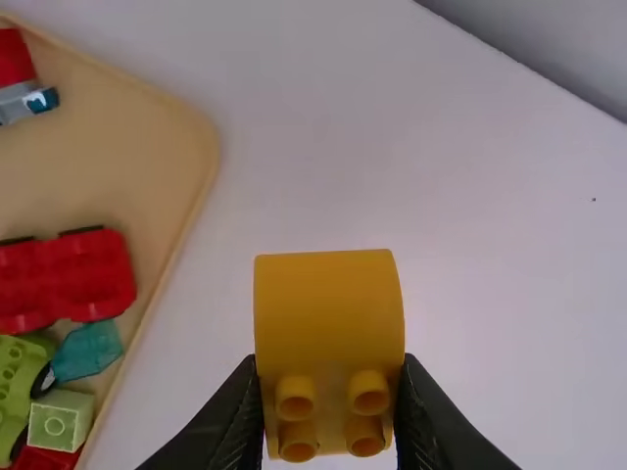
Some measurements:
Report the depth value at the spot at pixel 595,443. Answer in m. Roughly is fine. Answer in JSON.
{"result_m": 0.29}
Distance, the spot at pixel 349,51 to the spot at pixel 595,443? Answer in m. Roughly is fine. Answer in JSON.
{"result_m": 0.34}
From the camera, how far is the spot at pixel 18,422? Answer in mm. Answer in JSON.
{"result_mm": 255}
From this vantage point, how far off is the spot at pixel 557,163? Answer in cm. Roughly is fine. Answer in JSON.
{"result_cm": 26}
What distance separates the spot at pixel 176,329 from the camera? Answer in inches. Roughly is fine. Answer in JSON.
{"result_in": 11}
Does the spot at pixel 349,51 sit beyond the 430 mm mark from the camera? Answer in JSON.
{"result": false}
